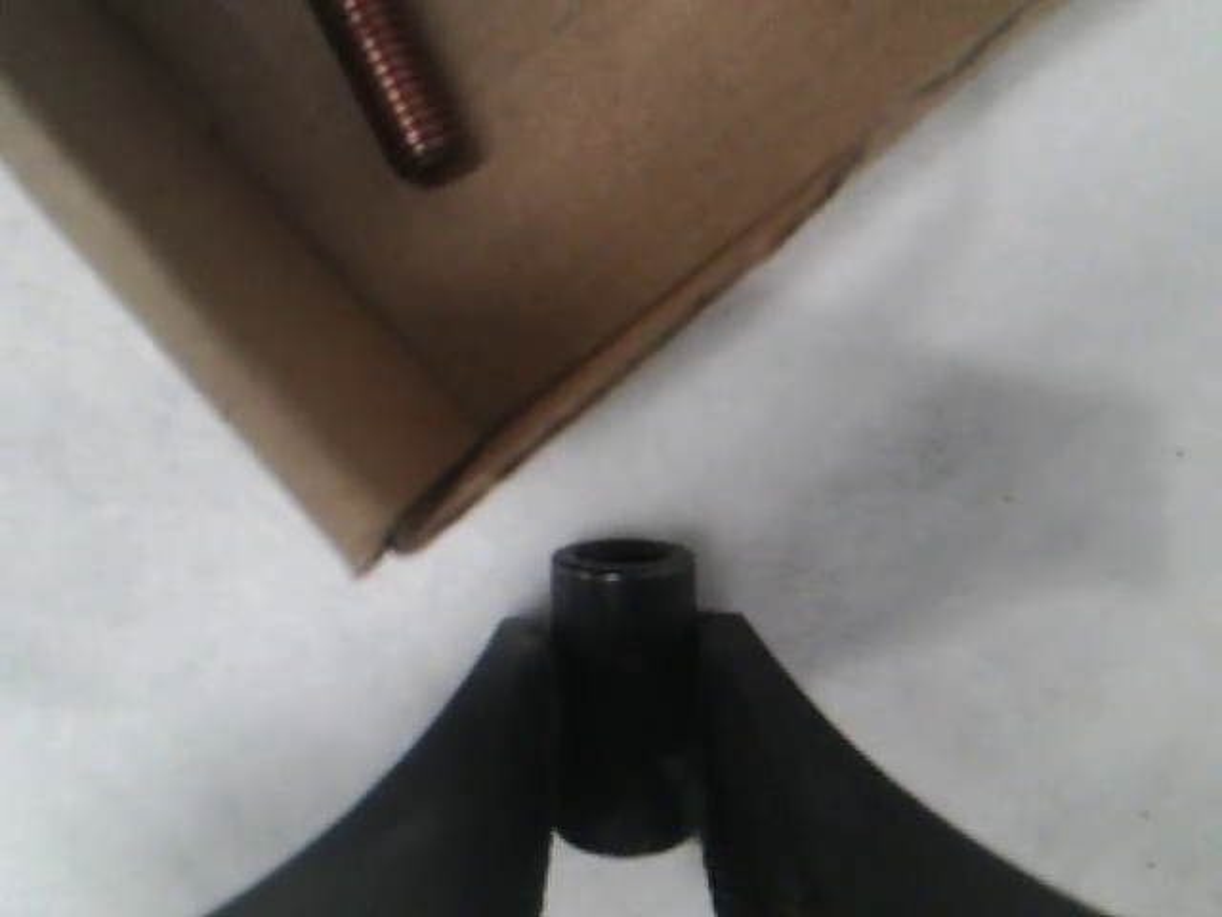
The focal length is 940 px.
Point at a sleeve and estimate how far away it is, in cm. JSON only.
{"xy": [621, 734], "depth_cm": 10.7}
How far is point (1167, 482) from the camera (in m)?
0.132
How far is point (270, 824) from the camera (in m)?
0.128
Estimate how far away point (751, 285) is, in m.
0.126
